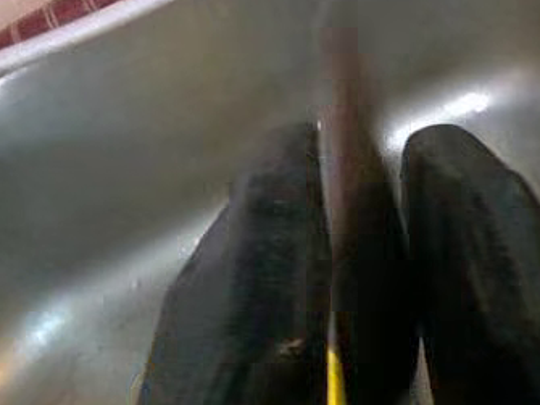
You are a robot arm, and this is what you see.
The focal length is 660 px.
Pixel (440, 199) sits 3.0 in from the camera.
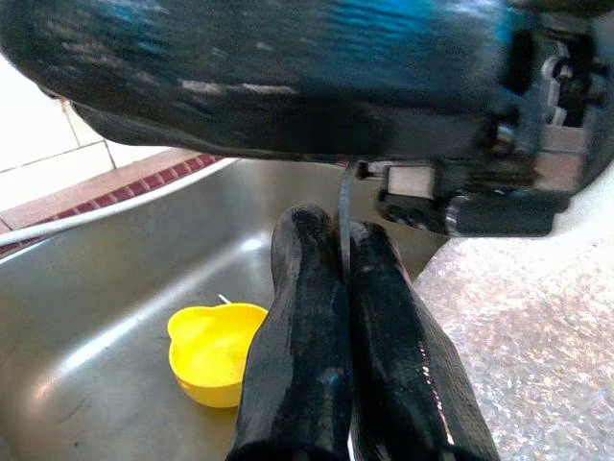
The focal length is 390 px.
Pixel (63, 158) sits 17.3 in from the camera.
